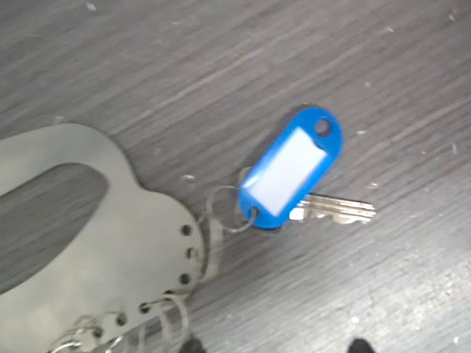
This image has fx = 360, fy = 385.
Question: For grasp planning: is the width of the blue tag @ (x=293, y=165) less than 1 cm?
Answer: No.

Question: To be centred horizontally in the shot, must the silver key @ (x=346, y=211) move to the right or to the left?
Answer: Left.

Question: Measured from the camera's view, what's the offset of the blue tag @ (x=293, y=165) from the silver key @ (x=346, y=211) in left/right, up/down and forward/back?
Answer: Left 2.1 cm / up 1.7 cm / back 0.5 cm.

